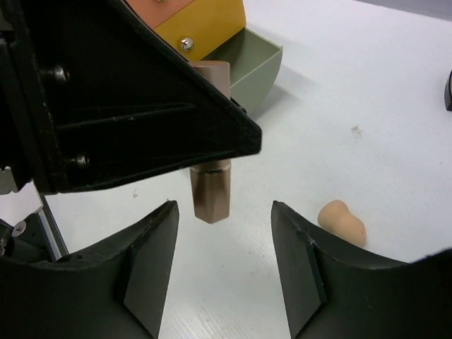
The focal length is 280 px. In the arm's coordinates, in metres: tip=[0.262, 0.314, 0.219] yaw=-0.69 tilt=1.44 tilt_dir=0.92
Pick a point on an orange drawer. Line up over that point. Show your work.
Orange drawer: pixel (154, 12)
Spot straight below the gripper: (223, 207)
Offset right in the image ≈ -0.104 m
Offset up in the image ≈ 0.306 m
Image right, in the arm's axes = (cos(yaw), sin(yaw)) = (cos(-0.69), sin(-0.69)) = (0.771, -0.637)
Image up, in the arm's axes = (-sin(yaw), cos(yaw)) = (0.637, 0.771)
Move = offset right × image right + offset up × image up = -0.104 × (0.771, -0.637) + 0.306 × (0.637, 0.771) = (0.115, 0.302) m
Goal = tip + move = (0.262, 0.314) + (0.115, 0.302) = (0.377, 0.616) m
Distance to move = √(0.115² + 0.302²) = 0.323 m
Lined up before moving (within 0.02 m)? 0.323 ≥ 0.02, so no
